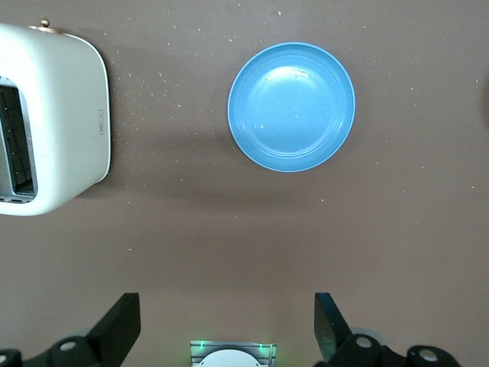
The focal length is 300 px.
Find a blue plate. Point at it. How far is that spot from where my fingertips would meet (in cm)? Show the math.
Where the fingertips would meet: at (228, 298), depth ~ 16.4 cm
Blue plate: at (291, 102), depth ~ 47.4 cm
Ahead = object depth - fingertip depth = 47.4 - 16.4 = 31.0 cm
Right of the fingertips ~ 8.1 cm
Down from the fingertips ~ -19.7 cm
Total distance = sqrt(ahead**2 + right**2 + down**2) = sqrt(31.0**2 + 8.1**2 + (-19.7)**2) = 37.6 cm
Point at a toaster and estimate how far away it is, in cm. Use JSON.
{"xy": [55, 116], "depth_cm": 33.9}
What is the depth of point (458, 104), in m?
0.483
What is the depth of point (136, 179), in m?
0.526
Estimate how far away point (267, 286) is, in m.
0.613
